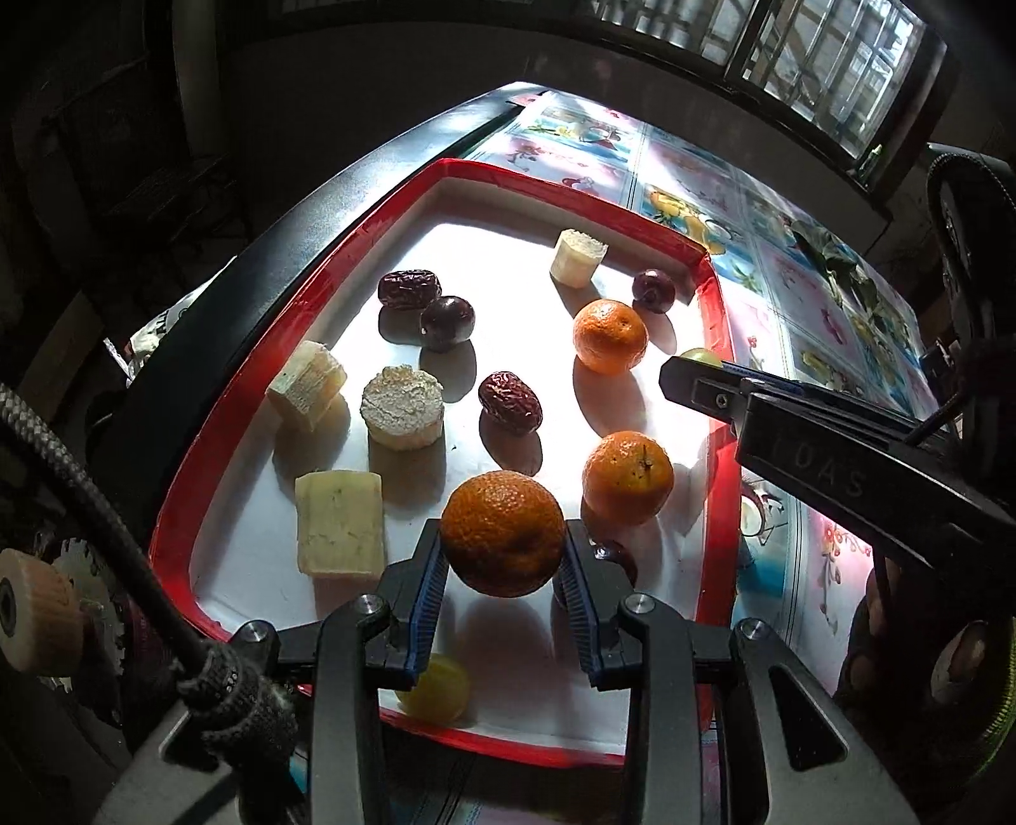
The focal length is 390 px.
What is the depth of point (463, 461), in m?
0.157
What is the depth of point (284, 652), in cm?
6.1
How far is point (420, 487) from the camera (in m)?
0.149
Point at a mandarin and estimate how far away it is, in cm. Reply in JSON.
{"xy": [629, 474], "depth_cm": 13.4}
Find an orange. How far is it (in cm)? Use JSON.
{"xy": [502, 522], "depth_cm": 10.1}
